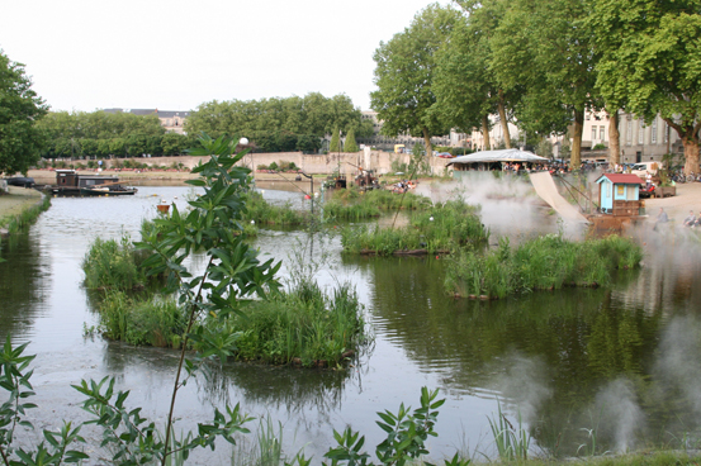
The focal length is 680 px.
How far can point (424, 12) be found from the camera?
202 feet

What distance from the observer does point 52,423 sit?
285 inches

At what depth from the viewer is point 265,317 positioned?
10055 millimetres

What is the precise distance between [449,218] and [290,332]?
45.6 feet

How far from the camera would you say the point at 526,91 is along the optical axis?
47045 millimetres

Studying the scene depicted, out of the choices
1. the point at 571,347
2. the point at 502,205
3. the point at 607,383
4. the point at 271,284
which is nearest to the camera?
the point at 271,284

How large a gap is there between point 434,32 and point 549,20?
23440 millimetres

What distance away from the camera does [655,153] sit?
56.2 metres

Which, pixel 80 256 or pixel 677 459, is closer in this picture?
pixel 677 459

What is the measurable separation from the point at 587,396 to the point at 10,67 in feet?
137

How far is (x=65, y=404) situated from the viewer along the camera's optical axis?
7.90 meters

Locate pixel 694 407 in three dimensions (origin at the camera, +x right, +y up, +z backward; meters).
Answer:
(4.05, -2.06, -7.77)

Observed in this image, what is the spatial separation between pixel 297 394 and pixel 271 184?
237 feet

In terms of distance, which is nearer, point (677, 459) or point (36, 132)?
point (677, 459)

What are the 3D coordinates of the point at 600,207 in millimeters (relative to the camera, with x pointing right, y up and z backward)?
(10707, 1115, -28594)

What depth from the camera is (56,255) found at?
2058cm

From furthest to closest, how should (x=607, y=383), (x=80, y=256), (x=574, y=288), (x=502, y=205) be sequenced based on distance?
(x=502, y=205)
(x=80, y=256)
(x=574, y=288)
(x=607, y=383)

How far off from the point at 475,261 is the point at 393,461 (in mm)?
11920

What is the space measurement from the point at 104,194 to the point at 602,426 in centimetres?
5450

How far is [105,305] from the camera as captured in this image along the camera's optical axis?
12736 mm

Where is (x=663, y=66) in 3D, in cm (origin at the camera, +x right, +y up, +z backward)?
(1540, 820, -3283)

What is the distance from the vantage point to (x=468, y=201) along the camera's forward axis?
35.9 metres
